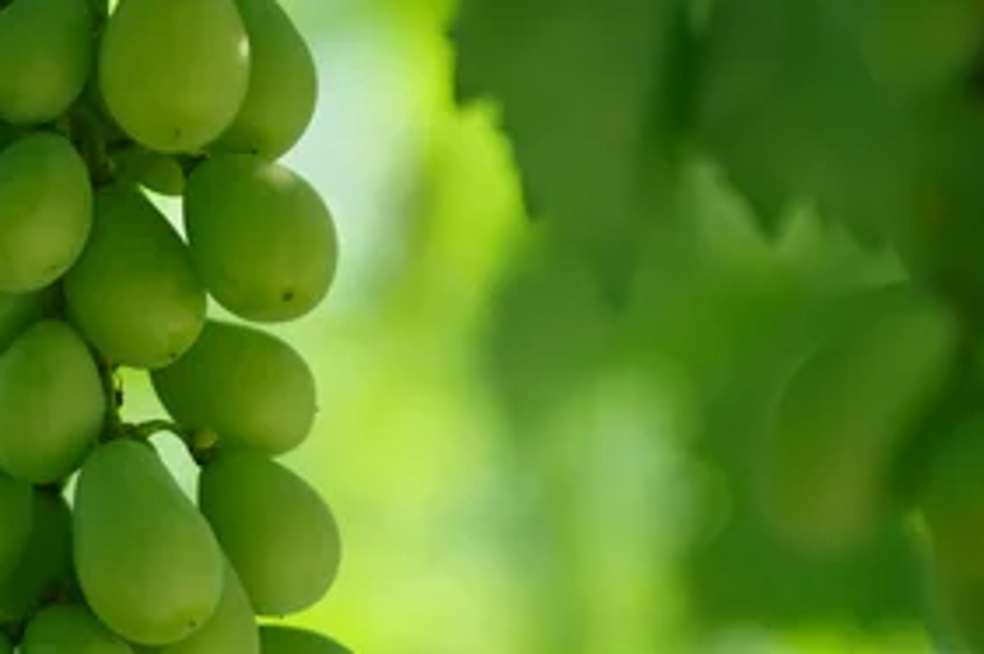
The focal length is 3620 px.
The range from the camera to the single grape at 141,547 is 38 centimetres.
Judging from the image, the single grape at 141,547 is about 2 centimetres long.
